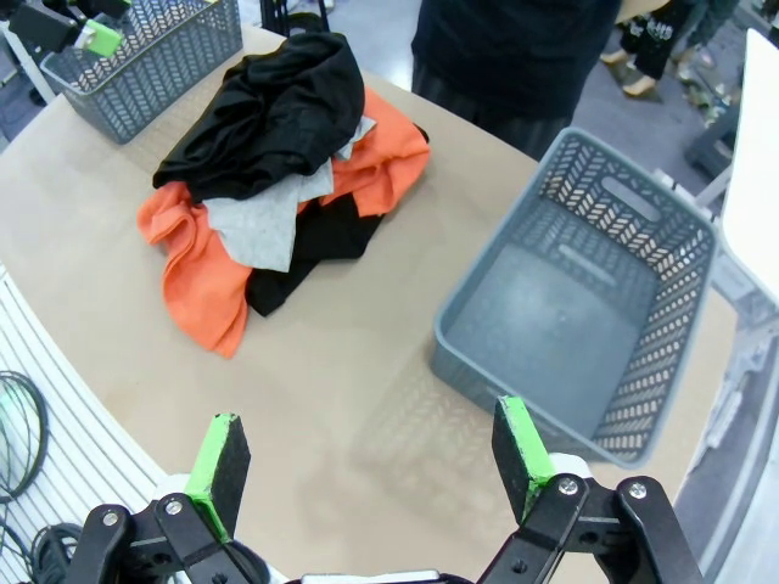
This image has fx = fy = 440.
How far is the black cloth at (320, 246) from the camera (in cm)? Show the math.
True size ≈ 16.1 cm
Opposite edges: (264, 316), (355, 204)
Size in the image = √((355 − 264)² + (316 − 204)²) = 144 px
Distance from the camera = focal length × true size ÷ size in the image = 440 × 16.1 ÷ 144 = 49.2 cm
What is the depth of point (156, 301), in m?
0.48
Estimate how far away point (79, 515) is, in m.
0.50
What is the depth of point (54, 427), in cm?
54.3
